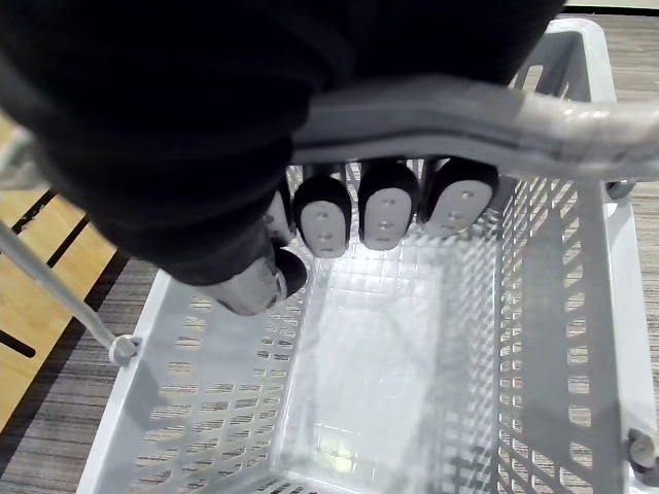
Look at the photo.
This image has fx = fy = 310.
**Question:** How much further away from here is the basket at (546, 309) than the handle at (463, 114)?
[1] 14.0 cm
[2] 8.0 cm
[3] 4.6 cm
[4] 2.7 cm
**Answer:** 1

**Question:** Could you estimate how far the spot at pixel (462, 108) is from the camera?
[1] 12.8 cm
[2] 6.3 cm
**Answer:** 2

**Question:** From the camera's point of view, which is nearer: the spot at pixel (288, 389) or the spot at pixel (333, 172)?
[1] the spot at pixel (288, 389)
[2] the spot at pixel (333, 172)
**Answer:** 2

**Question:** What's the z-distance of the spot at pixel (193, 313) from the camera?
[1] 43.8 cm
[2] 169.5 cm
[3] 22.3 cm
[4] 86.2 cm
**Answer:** 3

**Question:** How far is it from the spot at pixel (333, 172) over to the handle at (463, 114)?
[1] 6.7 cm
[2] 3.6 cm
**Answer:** 2

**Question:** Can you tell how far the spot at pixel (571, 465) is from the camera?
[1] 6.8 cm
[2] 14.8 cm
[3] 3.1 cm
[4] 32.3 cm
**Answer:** 2

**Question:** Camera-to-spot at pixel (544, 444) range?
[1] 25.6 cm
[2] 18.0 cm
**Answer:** 2

